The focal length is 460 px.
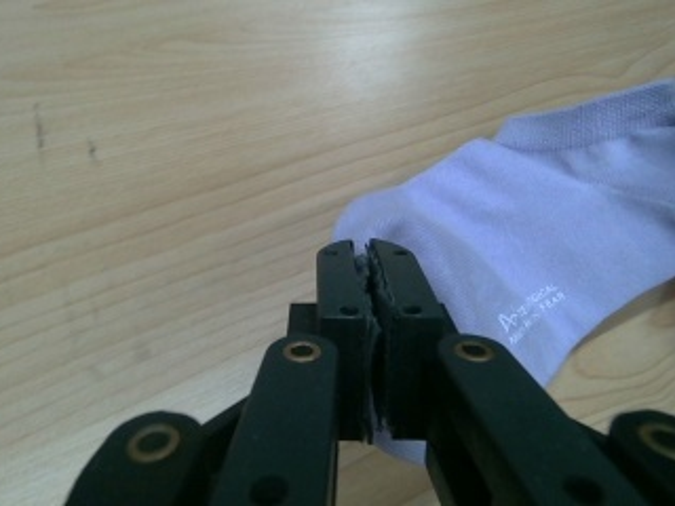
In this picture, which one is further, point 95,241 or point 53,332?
point 95,241

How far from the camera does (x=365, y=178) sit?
210 mm

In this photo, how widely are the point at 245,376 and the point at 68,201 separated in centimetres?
10.6

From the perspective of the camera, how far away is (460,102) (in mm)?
245

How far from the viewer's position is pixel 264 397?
62 millimetres

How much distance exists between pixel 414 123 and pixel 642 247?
0.372ft

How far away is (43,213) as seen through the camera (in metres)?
0.18

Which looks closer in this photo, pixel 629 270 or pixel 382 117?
pixel 629 270

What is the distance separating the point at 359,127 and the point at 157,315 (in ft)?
0.43

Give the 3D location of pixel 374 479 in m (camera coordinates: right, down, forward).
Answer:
(0.012, 0.072, 0.147)

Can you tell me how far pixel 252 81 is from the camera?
0.770 ft

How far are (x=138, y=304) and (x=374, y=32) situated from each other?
8.00 inches

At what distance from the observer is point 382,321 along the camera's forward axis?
3.32 inches

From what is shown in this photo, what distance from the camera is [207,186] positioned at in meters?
0.20

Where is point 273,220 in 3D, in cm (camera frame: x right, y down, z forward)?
(-2.7, -1.4, 19.3)

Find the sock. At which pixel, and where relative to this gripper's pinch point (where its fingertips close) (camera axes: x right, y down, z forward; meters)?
(551, 230), offset (0.077, -0.016, 0.063)

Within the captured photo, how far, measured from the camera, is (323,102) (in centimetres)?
23.3
